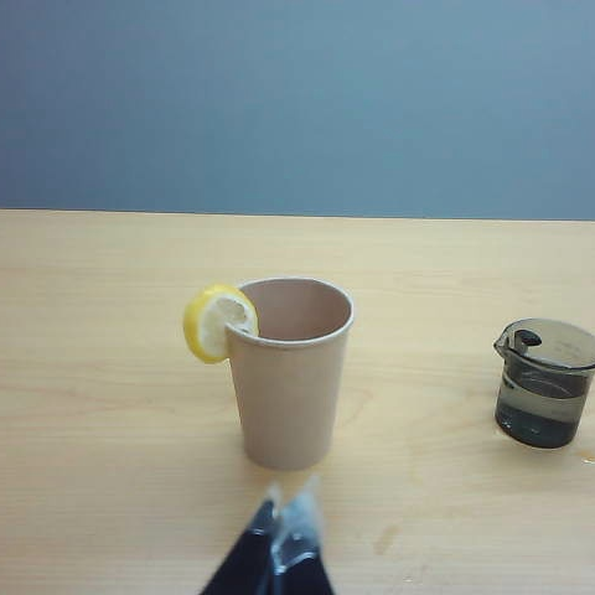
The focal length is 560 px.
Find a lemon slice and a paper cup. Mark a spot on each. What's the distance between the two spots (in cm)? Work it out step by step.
Lemon slice: pixel (213, 322), depth ≈ 27.9 cm
Paper cup: pixel (289, 372), depth ≈ 28.1 cm
Difference across the image ≈ 4.5 cm
Depth difference = 28.1 − 27.9 = 0.2 cm
Total distance = √(difference across the image² + depth difference²) = √(4.5² + 0.2²) = 4.5 cm
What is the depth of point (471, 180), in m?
0.708
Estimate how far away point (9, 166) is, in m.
0.685
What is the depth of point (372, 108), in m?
0.667
